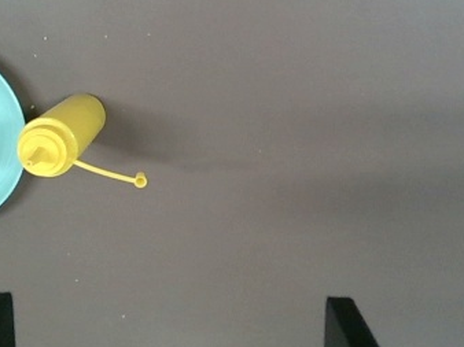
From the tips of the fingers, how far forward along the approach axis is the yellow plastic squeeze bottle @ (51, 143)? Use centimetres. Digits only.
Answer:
24.5
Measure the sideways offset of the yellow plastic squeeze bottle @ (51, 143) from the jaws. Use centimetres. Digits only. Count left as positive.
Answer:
10.8
